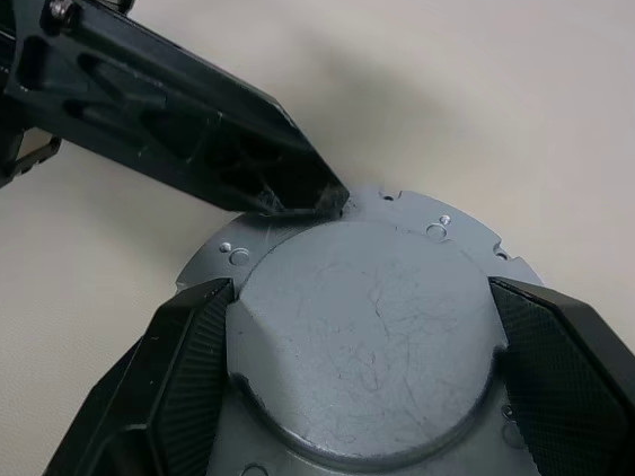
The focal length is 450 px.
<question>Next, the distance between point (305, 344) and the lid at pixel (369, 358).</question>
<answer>13 millimetres</answer>
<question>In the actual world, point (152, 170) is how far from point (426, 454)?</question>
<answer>78 millimetres</answer>
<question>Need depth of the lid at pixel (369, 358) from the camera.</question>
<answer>86 millimetres</answer>
